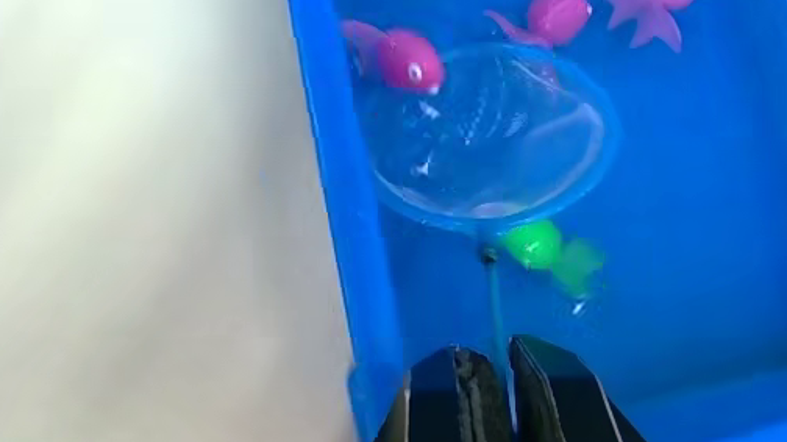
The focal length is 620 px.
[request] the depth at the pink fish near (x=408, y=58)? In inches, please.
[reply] 7.1 in.
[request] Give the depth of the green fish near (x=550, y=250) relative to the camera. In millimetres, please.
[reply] About 181 mm.
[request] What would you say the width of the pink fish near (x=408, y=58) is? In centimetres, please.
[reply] That'd be about 1.7 cm.
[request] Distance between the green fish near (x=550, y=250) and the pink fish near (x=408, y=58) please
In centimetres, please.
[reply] It comes to 7.1 cm.
